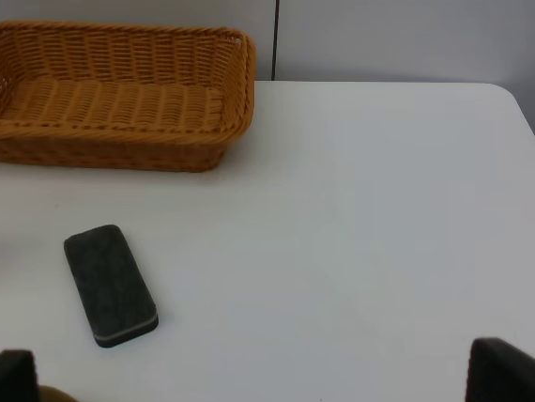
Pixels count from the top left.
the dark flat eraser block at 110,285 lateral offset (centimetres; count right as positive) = -10.0
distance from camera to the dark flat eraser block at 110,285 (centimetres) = 44.6
